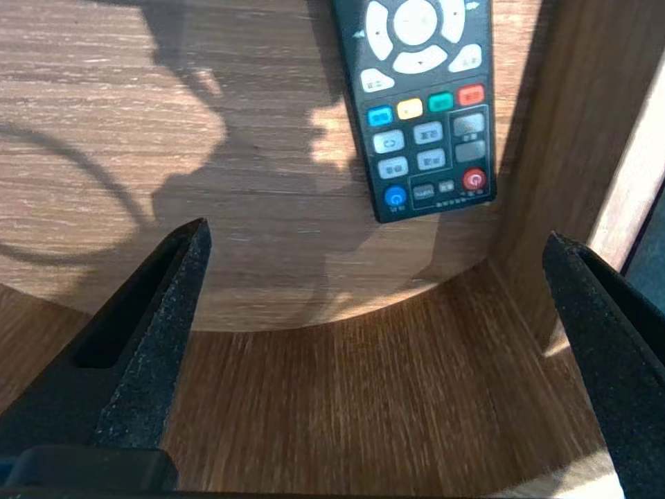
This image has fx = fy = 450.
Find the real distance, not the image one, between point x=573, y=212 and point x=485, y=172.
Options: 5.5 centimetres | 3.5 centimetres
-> 3.5 centimetres
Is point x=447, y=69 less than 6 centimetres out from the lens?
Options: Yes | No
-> No
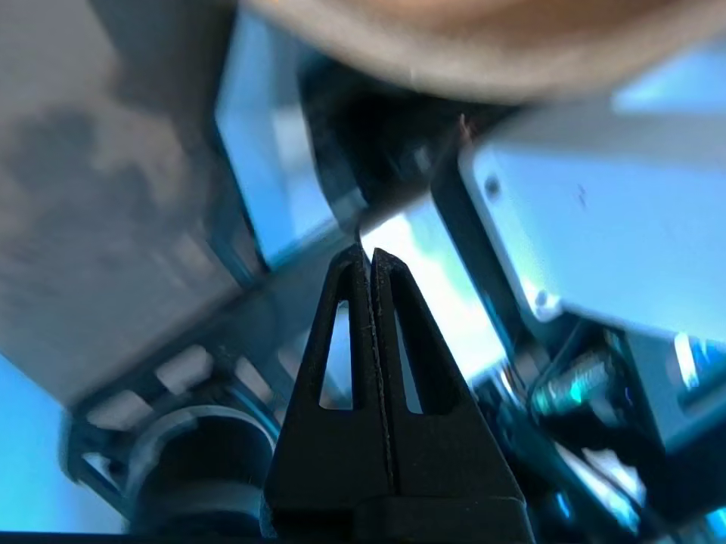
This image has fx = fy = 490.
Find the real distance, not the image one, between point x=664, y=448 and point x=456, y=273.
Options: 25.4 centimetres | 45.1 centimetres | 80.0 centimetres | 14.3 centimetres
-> 25.4 centimetres
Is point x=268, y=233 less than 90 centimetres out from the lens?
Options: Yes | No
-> Yes
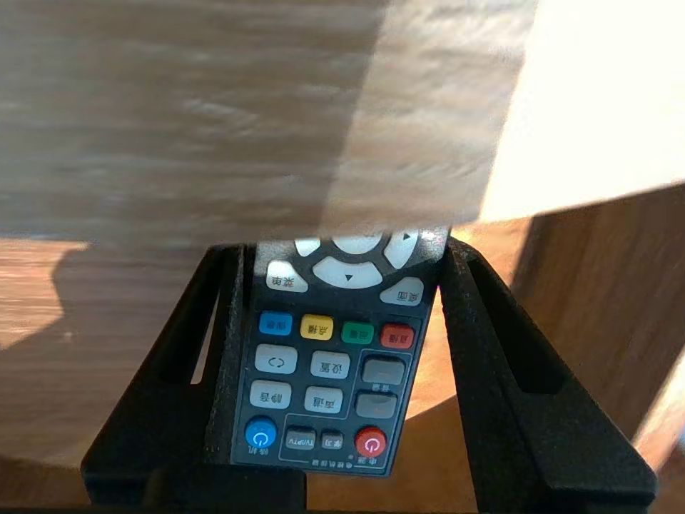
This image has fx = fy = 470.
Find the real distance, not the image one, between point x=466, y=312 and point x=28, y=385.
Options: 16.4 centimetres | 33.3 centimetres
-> 16.4 centimetres
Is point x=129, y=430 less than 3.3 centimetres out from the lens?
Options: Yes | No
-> No
